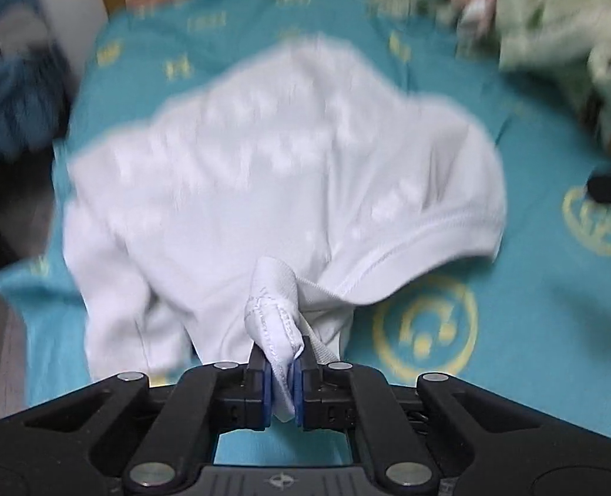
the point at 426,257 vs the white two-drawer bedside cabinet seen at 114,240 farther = Not in view.
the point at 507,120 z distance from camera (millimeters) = 445
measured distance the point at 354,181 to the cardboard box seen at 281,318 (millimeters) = Not in view.
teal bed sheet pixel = 572,314
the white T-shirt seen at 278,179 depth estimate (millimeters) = 293
